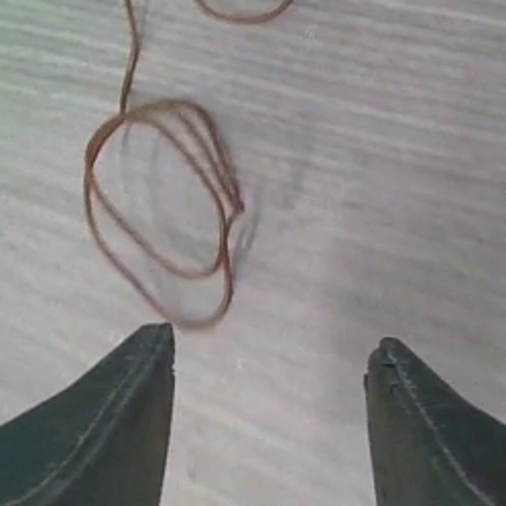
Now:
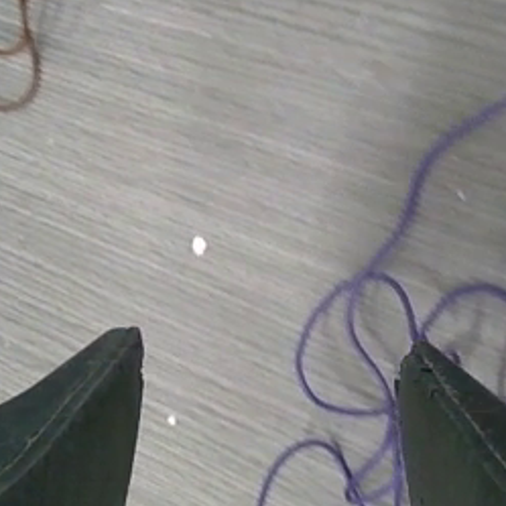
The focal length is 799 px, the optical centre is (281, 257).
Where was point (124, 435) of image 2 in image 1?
on the gripper
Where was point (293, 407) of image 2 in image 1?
out of view
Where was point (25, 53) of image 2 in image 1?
[219, 271]
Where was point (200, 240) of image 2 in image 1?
hidden
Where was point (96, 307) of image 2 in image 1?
out of view
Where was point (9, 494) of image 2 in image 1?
on the gripper
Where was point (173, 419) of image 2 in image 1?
out of view
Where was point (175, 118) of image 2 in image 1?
hidden
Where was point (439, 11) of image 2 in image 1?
out of view
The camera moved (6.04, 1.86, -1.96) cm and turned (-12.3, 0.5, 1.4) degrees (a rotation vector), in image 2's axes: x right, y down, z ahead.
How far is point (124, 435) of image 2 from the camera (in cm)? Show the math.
Match in image 1: it moves with the camera, so can't triangulate
Estimated depth ≈ 13.6 cm
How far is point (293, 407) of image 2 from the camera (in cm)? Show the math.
Match in image 1: out of view, so can't triangulate
Estimated depth ≈ 24.5 cm
